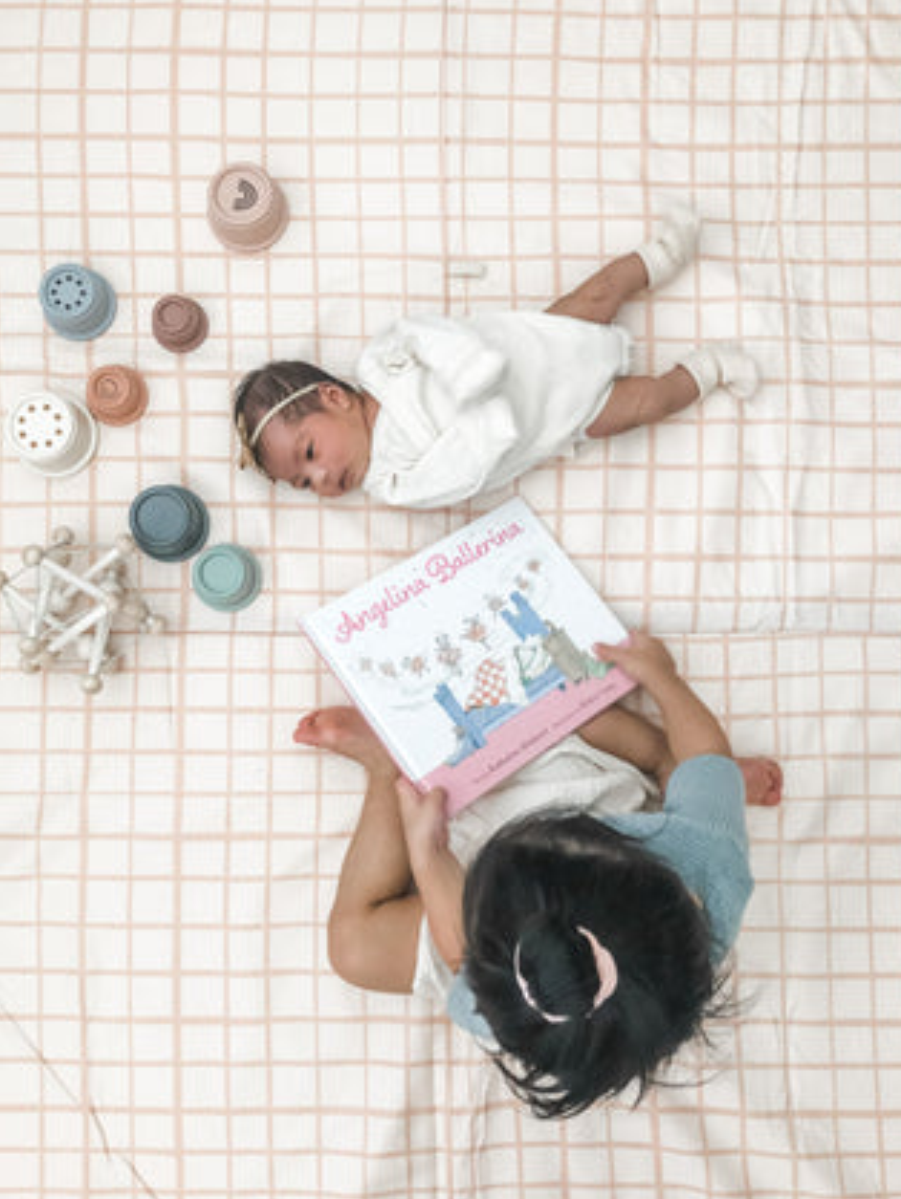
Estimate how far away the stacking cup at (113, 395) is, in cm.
113.9
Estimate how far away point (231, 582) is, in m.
1.13
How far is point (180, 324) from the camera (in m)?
1.14
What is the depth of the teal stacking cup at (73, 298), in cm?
113.6
